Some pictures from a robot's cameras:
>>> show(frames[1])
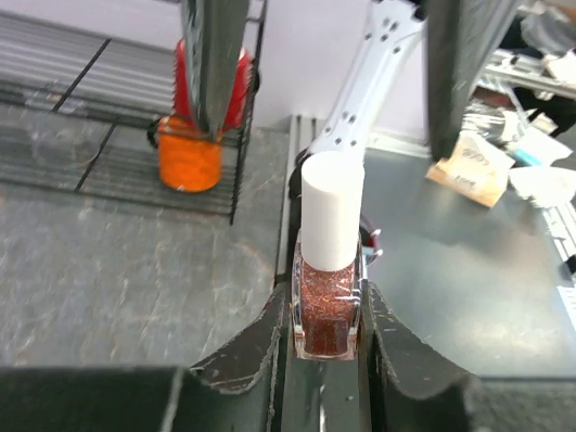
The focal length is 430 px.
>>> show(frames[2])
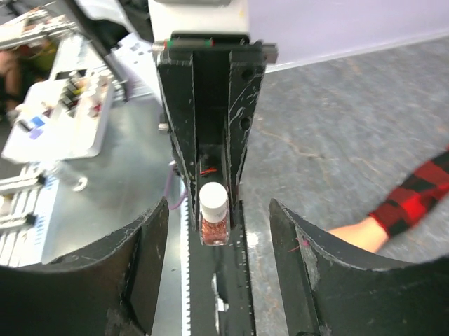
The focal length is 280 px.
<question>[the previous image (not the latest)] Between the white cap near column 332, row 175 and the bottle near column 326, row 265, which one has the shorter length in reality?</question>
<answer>white cap</answer>
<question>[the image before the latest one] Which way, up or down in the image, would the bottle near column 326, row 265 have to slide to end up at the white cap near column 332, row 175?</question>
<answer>up</answer>
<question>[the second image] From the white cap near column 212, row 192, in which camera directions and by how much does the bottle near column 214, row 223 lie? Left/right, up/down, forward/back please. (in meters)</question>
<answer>0.000 to the right / 0.022 down / 0.021 forward</answer>
